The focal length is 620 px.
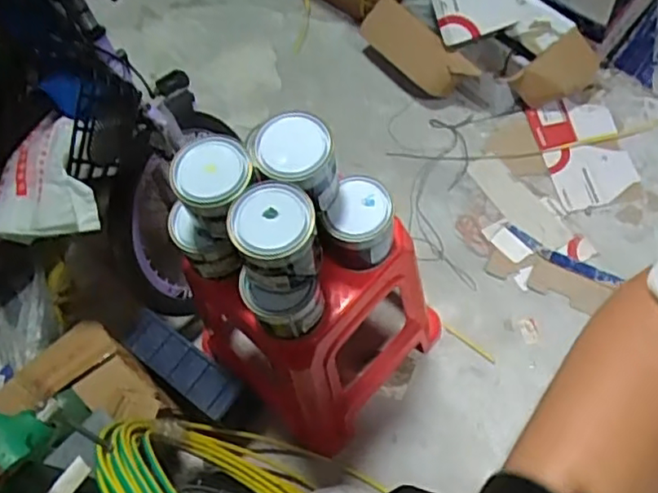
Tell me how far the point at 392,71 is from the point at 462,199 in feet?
1.122

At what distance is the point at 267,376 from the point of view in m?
1.173

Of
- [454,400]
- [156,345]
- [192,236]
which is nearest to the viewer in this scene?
[192,236]

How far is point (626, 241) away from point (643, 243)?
0.152 ft

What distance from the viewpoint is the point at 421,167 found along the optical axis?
4.835ft

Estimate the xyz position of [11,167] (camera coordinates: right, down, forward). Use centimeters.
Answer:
(-48.4, -12.0, 94.4)

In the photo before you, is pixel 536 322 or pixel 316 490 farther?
pixel 536 322

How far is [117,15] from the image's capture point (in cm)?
144.0

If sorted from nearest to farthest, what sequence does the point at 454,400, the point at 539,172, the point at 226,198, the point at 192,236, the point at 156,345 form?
the point at 226,198 → the point at 192,236 → the point at 156,345 → the point at 454,400 → the point at 539,172

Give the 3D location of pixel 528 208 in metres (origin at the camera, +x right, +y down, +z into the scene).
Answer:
(0.459, -0.088, 1.431)

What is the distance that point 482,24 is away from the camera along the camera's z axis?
138.2cm

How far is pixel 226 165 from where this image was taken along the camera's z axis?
0.765 meters

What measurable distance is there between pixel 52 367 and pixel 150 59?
79.1 cm

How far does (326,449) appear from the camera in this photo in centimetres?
125.1

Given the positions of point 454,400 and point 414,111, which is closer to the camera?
point 454,400

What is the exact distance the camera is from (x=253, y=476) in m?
1.179

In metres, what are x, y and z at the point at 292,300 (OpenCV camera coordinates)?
(-0.048, 0.070, 0.812)

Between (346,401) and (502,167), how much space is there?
66.5 centimetres

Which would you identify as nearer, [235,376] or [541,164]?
[235,376]

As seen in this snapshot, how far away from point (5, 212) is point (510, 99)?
1107 millimetres

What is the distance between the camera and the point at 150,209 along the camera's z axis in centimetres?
118.8

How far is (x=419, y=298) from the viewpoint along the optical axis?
1161mm

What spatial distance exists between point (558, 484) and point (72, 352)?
0.983 m
